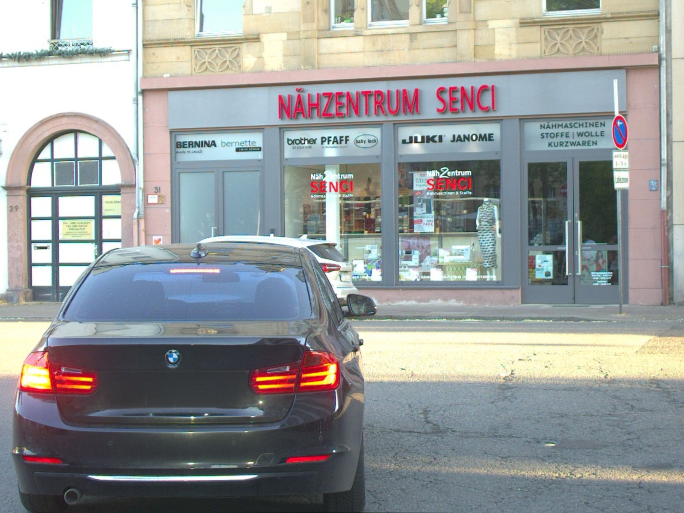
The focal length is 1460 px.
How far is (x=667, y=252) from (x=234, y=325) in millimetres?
20966

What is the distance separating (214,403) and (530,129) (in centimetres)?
2167

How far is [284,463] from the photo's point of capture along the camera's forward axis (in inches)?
265

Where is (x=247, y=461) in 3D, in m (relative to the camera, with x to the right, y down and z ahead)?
(-0.43, 0.93, 6.66)

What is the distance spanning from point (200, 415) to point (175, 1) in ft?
79.7

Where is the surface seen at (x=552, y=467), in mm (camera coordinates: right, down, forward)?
(1314, 1312, 9181)

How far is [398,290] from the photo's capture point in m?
28.6

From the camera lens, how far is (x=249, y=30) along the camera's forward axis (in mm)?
29979

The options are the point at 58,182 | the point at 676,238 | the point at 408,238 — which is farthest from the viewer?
the point at 58,182

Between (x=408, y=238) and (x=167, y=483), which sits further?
(x=408, y=238)

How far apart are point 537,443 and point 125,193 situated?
2174cm

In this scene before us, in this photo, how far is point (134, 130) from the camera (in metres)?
30.5

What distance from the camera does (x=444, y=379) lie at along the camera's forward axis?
13.6 m

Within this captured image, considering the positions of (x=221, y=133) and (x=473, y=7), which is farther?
(x=221, y=133)

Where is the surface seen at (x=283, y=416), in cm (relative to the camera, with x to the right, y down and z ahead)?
(-27, 73, 671)

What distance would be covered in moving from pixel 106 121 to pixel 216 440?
81.0 feet

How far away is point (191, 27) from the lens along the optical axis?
30.0 meters

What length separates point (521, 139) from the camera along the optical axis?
91.3 feet

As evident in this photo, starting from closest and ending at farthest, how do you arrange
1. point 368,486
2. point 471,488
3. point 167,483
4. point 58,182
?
point 167,483 < point 368,486 < point 471,488 < point 58,182

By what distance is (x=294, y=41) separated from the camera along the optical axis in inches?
1154

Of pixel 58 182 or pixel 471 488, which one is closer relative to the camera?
pixel 471 488

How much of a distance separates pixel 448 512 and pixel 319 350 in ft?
4.72

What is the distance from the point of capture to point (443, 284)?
28.4 metres
